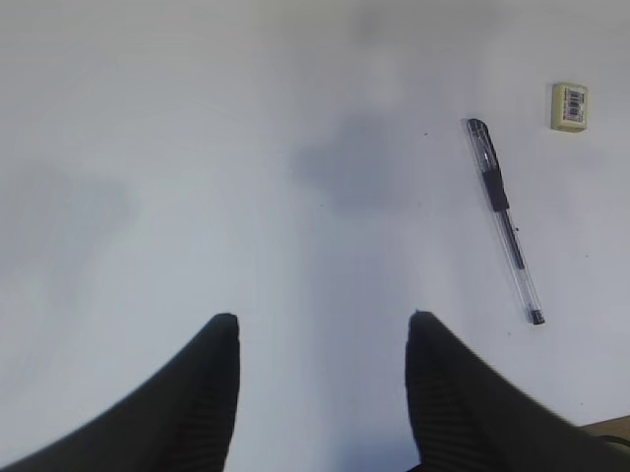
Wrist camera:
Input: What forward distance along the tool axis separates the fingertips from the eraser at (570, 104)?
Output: 10.3 inches from the fingertips.
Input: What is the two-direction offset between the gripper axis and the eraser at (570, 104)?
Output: The gripper should go 7.1 inches to the right and 0.9 inches up.
